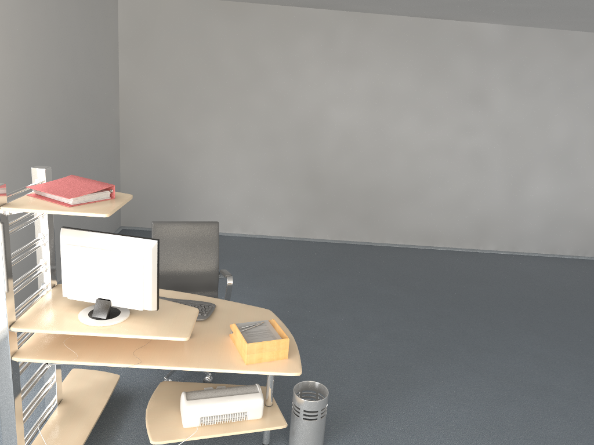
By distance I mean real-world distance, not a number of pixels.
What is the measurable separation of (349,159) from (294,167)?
0.73 meters

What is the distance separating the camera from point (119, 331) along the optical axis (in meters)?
2.45

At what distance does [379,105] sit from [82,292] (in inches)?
196

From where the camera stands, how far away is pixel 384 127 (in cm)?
675

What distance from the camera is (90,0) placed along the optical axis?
5394mm

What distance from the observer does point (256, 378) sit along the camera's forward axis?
12.3ft

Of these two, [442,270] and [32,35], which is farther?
[442,270]

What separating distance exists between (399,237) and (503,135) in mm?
1924

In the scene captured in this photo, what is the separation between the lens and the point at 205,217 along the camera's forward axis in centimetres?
700

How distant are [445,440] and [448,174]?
4353 millimetres

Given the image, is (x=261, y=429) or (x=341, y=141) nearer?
(x=261, y=429)

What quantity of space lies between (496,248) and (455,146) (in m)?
1.60

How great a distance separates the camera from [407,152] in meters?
6.84

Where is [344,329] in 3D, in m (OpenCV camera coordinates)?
(0.43, 0.96, 4.61)

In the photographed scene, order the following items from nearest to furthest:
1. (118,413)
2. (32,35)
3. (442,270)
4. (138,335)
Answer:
(138,335), (118,413), (32,35), (442,270)

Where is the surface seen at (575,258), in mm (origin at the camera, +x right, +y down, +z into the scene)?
(3942, 504, 7274)

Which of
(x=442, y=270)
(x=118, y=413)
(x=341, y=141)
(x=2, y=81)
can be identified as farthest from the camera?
(x=341, y=141)

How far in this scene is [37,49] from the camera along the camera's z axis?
14.1 feet

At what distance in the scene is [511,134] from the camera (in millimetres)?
6814

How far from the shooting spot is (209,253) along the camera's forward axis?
150 inches

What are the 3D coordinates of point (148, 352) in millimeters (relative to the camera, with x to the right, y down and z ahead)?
(-748, 655, 2597)

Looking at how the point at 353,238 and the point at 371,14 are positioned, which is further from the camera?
the point at 353,238

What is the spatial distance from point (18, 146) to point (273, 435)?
2.97m
